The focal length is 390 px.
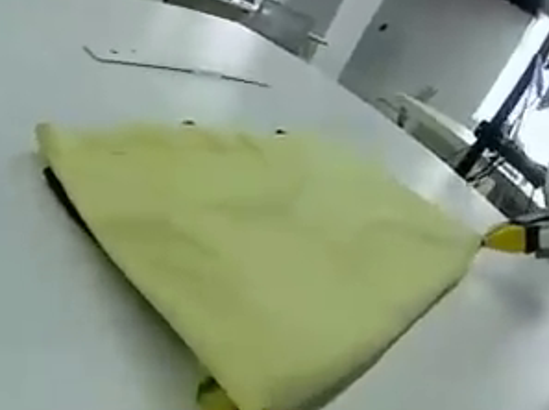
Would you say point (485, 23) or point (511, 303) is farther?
point (485, 23)

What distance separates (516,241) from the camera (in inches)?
14.19

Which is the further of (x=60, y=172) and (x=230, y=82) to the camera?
(x=230, y=82)

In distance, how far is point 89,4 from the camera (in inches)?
24.21

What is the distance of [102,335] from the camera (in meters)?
0.13

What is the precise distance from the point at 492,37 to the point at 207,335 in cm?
536.3

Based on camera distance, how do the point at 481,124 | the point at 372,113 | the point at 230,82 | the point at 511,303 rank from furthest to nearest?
1. the point at 481,124
2. the point at 372,113
3. the point at 230,82
4. the point at 511,303

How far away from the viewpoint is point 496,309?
0.33 metres

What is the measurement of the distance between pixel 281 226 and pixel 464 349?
162 millimetres

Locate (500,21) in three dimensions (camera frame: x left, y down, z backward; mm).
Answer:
(-2901, -2437, -4000)

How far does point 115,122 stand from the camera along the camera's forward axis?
0.891 feet

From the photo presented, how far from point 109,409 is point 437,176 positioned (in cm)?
67.8

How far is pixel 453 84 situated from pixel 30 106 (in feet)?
16.90

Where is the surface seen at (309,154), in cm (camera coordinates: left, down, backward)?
(-3.3, -4.8, -36.2)

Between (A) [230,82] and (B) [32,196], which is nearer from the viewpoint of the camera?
(B) [32,196]

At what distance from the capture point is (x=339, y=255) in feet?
0.78

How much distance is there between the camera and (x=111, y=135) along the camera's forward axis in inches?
9.05

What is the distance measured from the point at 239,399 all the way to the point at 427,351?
15.0 cm

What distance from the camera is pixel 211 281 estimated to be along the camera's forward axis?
166mm

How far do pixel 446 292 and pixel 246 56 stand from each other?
59.6 centimetres

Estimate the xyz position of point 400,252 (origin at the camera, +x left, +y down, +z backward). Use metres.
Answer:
(-0.096, 0.034, -0.284)

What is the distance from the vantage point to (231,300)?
16.2 cm

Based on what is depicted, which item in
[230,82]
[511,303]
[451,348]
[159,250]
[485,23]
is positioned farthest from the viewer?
[485,23]
